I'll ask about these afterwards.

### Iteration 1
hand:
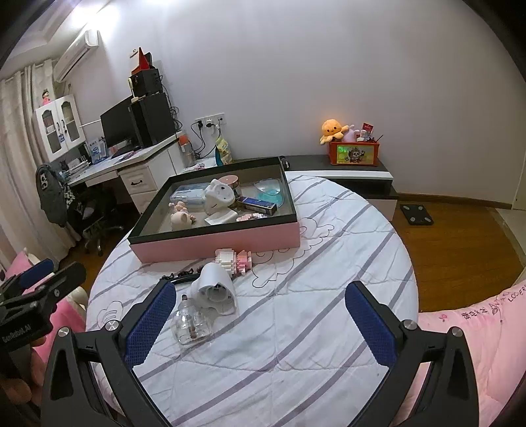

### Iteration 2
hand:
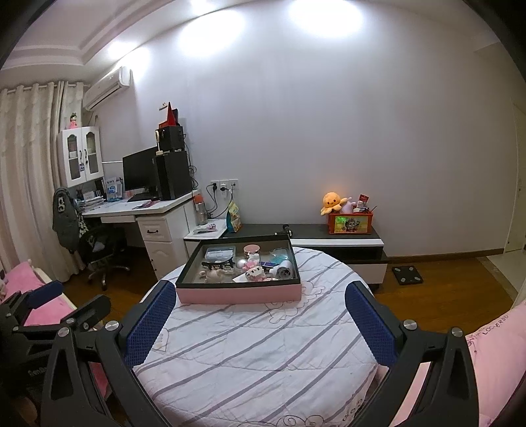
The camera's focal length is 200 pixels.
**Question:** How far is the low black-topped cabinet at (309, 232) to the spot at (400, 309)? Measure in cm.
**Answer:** ~90.0 centimetres.

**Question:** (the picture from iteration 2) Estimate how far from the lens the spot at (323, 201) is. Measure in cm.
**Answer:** ~143.8 centimetres.

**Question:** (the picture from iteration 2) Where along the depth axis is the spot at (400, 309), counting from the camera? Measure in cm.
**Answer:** ~106.7 centimetres.

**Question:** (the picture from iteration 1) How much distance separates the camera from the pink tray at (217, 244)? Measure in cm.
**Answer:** ~29.4 centimetres.

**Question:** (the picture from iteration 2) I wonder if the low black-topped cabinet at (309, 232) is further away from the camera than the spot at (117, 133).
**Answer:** No.

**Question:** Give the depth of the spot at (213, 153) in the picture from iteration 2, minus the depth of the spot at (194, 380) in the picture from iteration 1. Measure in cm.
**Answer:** 144.7 centimetres.

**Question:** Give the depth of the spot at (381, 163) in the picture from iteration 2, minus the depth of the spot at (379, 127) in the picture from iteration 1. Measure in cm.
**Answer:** 19.1 centimetres.

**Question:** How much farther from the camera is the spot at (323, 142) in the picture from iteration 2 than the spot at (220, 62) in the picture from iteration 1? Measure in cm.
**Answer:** 33.1 centimetres.

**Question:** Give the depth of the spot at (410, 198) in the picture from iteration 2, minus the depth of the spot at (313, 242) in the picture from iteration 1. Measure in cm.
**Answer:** 106.1 centimetres.

